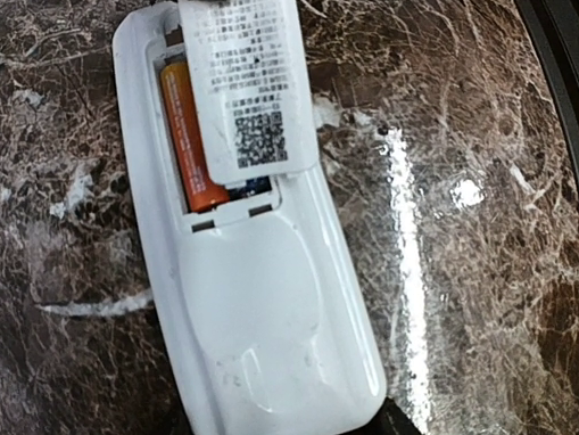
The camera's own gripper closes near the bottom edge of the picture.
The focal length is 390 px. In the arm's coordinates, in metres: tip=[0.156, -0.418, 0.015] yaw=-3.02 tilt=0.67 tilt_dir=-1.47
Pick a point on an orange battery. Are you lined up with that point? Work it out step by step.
Orange battery: pixel (205, 195)
Spot straight below the gripper: (284, 420)
Offset right in the image ≈ -0.017 m
Offset up in the image ≈ 0.054 m
Image right, in the arm's axes = (cos(yaw), sin(yaw)) = (cos(-3.02), sin(-3.02)) = (-0.993, -0.121)
Image up, in the arm's axes = (-sin(yaw), cos(yaw)) = (0.121, -0.993)
Move = offset right × image right + offset up × image up = -0.017 × (-0.993, -0.121) + 0.054 × (0.121, -0.993) = (0.023, -0.052) m
Goal = tip + move = (0.156, -0.418) + (0.023, -0.052) = (0.179, -0.470) m
Distance to move = √(0.023² + (-0.052)²) = 0.057 m
Lined up (within 0.02 m)? 0.057 ≥ 0.02, so no
